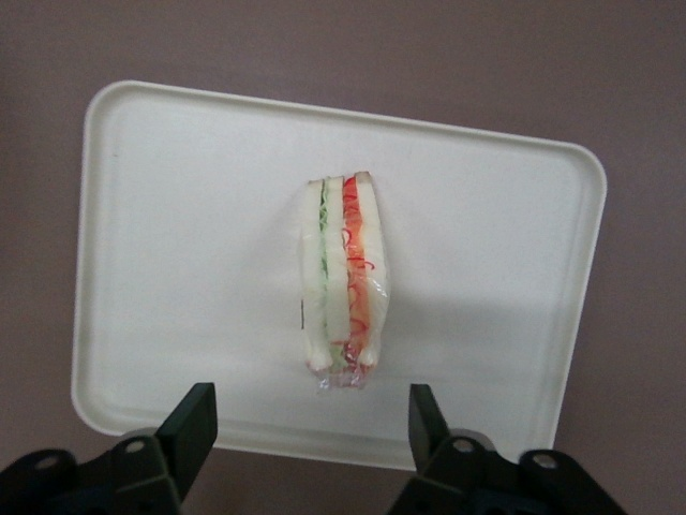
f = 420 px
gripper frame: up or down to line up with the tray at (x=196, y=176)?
The gripper should go up.
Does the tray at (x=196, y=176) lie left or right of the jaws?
I'd say left.
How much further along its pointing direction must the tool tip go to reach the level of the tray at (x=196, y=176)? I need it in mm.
160 mm along the approach axis.
